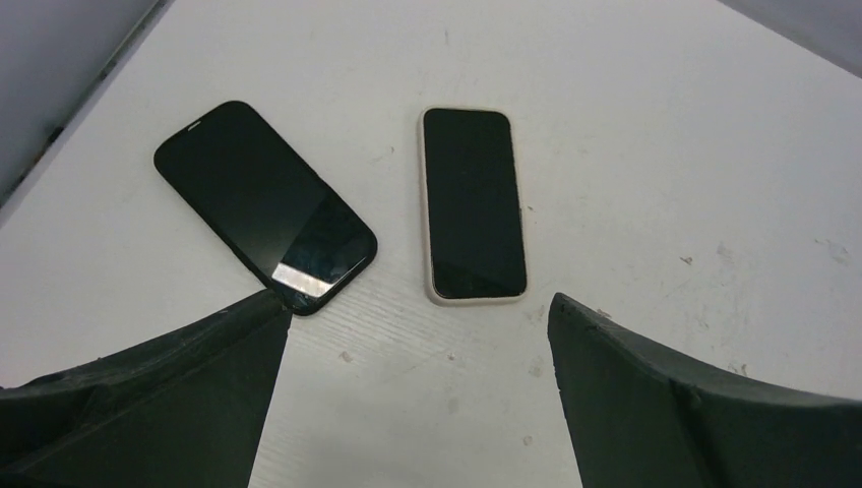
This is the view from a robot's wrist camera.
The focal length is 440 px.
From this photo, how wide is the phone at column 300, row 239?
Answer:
~7.5 cm
